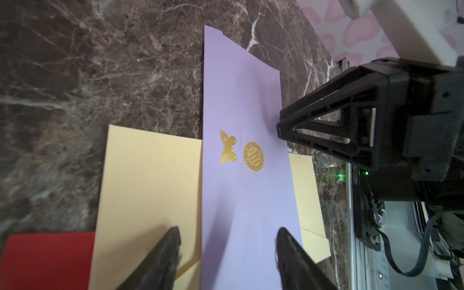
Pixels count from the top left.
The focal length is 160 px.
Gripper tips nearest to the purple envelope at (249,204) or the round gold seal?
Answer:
The purple envelope
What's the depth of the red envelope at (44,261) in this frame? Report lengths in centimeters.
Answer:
6.8 centimeters
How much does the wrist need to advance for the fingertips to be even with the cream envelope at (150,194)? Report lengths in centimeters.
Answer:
1.0 centimeters
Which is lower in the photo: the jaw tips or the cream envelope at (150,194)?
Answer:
The jaw tips
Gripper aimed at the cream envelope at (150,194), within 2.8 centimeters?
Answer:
Nope
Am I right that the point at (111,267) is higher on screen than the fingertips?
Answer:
Nope
